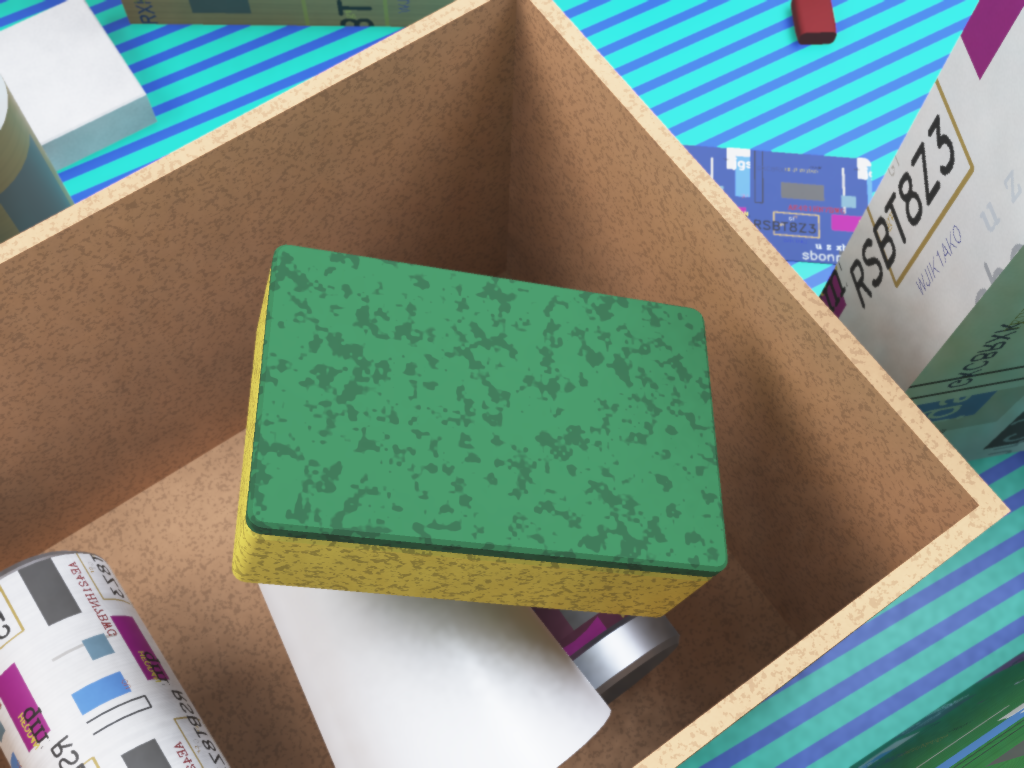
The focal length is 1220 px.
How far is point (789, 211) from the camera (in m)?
0.518
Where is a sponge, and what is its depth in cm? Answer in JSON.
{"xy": [476, 440], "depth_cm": 28.6}
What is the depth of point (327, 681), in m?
0.327
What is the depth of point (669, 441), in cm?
30.2
